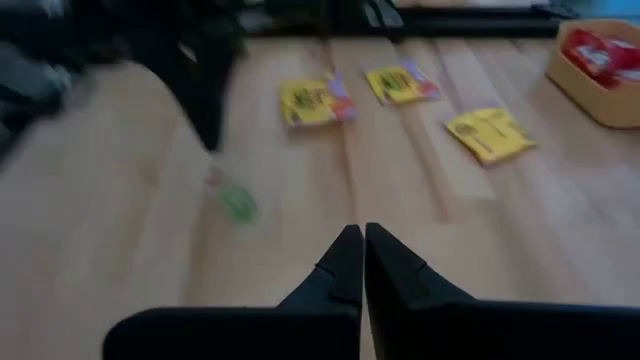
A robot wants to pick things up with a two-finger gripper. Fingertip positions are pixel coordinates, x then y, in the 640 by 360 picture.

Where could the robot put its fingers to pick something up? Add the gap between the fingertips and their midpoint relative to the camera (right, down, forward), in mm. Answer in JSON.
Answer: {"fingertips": [[279, 123], [359, 118]], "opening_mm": 89, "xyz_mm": [-3, -67, 358]}

